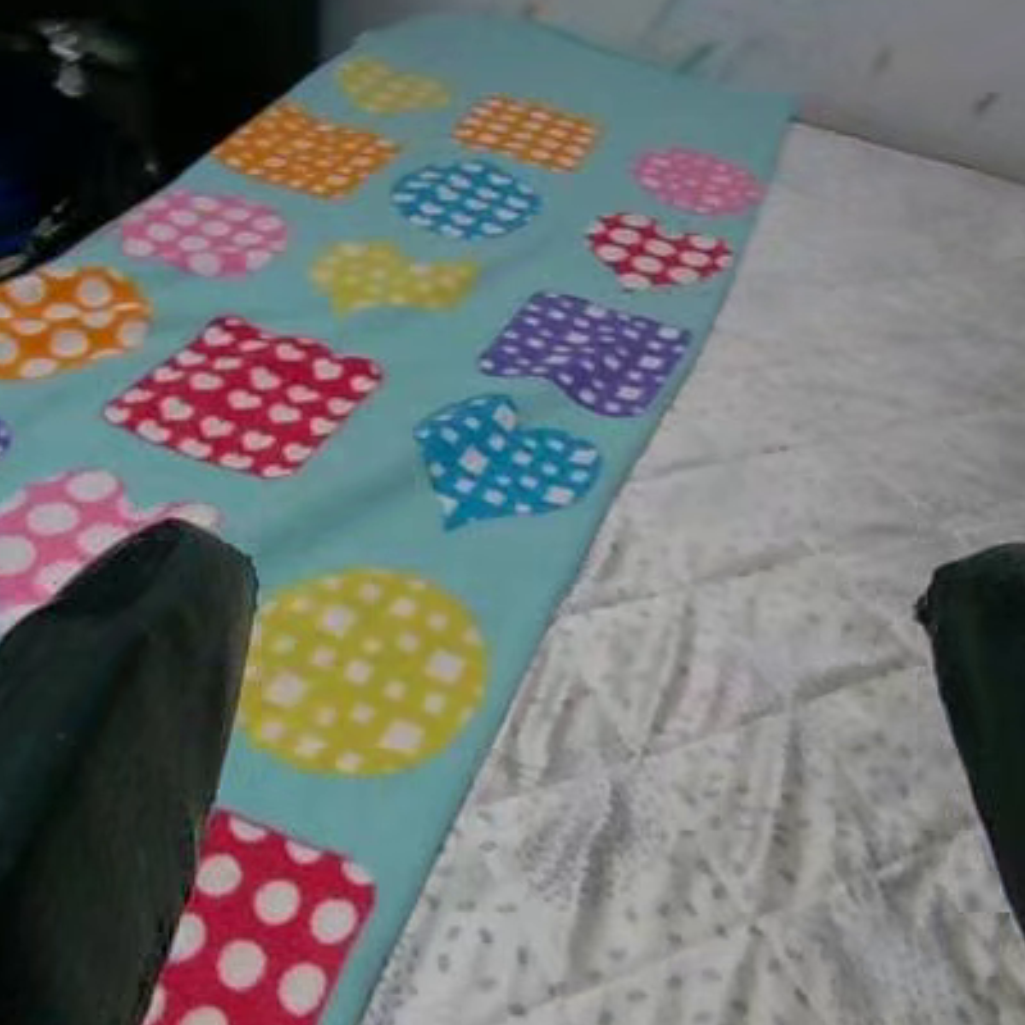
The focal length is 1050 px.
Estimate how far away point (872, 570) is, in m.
0.673
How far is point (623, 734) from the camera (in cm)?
55.4
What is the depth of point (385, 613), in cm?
58.4
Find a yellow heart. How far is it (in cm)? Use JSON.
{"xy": [362, 275], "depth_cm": 82.7}
